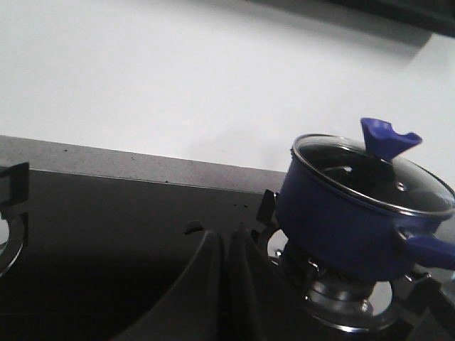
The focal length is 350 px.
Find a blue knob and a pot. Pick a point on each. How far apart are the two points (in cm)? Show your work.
Blue knob: pixel (387, 137), depth ≈ 33.2 cm
Pot: pixel (348, 214), depth ≈ 31.5 cm
Gap across the image ≈ 8.1 cm
Depth gap = 33.2 - 31.5 = 1.7 cm
Distance = sqrt(gap across the image^2 + depth gap^2) = sqrt(8.1^2 + 1.7^2) = 8.3 cm
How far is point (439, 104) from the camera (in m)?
0.667
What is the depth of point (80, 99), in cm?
53.0
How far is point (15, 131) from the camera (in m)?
0.535
